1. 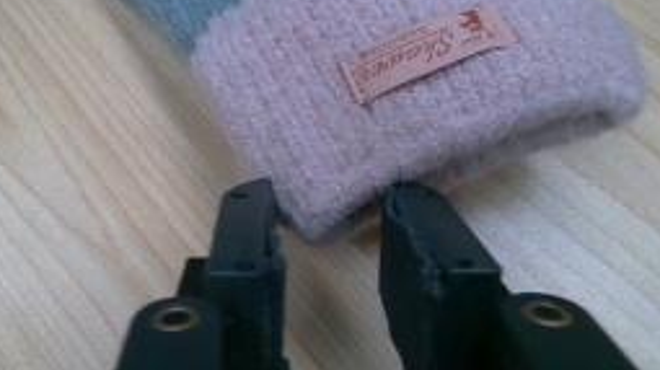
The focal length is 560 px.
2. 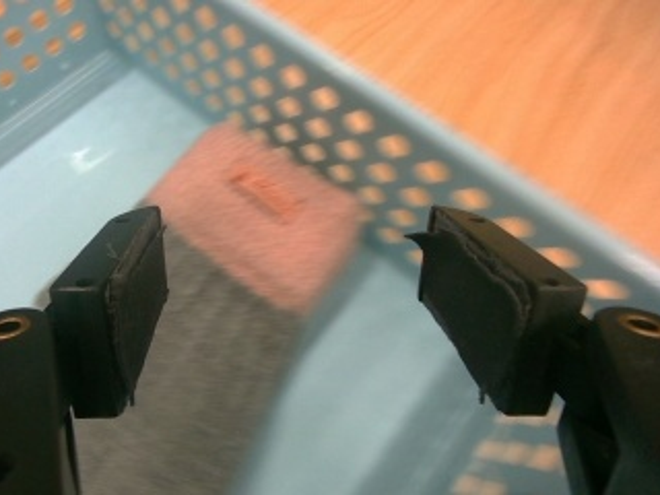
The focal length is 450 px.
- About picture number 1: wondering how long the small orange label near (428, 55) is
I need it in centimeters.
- 3.2 cm.
